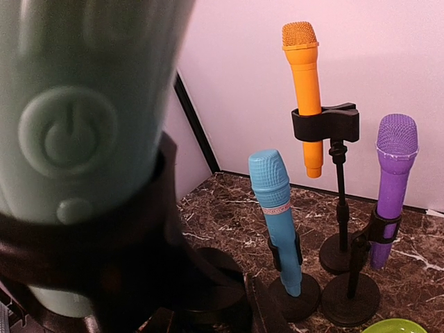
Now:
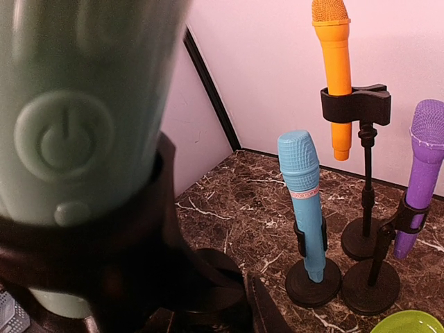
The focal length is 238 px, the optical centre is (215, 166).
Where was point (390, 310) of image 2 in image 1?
[372, 320]
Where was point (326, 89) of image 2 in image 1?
[297, 110]
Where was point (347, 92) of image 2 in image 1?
[317, 112]
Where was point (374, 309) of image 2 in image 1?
[356, 320]
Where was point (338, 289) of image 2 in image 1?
[317, 303]
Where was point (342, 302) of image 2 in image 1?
[322, 316]
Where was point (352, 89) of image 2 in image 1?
[322, 109]
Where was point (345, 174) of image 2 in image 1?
[321, 192]
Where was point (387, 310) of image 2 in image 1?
[368, 320]
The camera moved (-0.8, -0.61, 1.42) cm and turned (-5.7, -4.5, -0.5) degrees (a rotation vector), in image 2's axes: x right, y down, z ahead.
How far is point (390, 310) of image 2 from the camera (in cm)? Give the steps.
Match in image 1: (372, 320)
Lens distortion: too large to triangulate
Depth by eye: about 27.7 cm
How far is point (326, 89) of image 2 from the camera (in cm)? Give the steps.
Match in image 1: (297, 110)
Lens distortion: too large to triangulate
Depth by eye: about 29.0 cm
